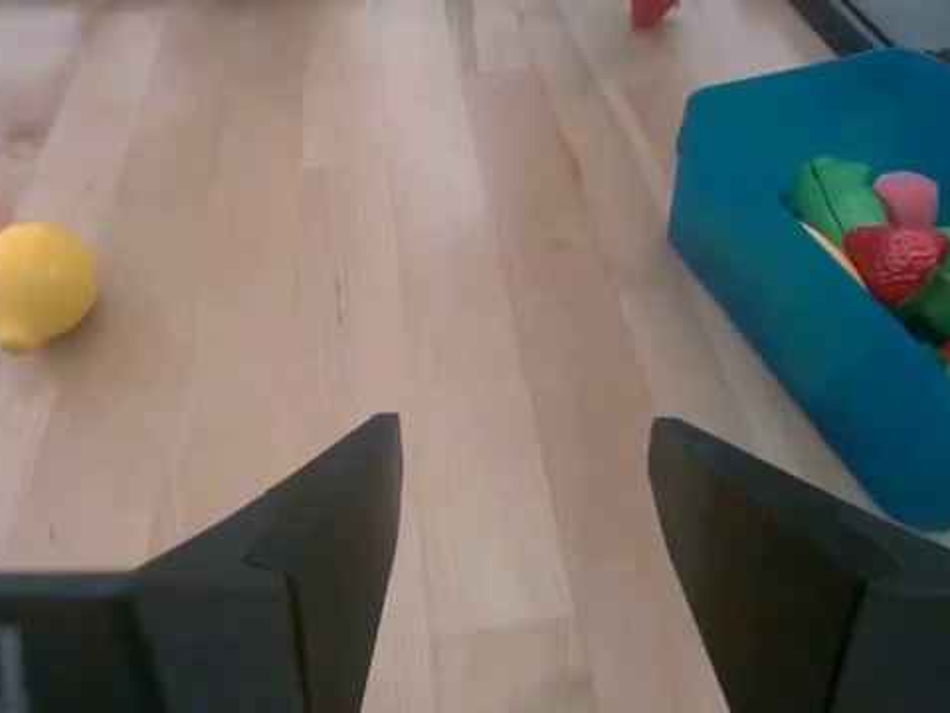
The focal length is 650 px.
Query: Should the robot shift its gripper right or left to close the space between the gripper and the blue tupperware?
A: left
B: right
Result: B
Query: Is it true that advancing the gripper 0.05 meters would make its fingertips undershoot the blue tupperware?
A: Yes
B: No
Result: A
